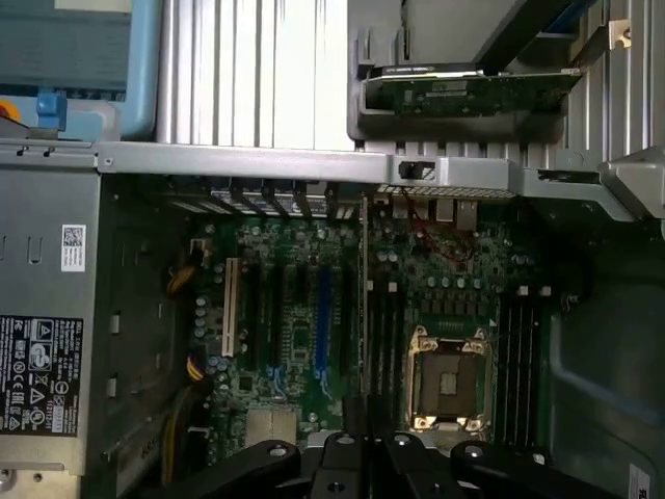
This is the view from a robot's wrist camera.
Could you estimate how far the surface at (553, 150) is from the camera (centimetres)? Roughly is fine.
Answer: 40 centimetres.
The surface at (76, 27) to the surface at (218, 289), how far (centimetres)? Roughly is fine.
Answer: 27 centimetres.
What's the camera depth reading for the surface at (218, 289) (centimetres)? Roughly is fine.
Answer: 37 centimetres.
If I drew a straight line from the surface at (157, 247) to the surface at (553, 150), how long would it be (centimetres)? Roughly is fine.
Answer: 37 centimetres.
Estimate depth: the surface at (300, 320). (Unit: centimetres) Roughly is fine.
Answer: 37 centimetres.
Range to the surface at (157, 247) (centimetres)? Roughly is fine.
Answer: 30 centimetres.
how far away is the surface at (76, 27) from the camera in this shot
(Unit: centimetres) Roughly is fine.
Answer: 36 centimetres.
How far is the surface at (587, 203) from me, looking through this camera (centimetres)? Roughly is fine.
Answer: 25 centimetres.
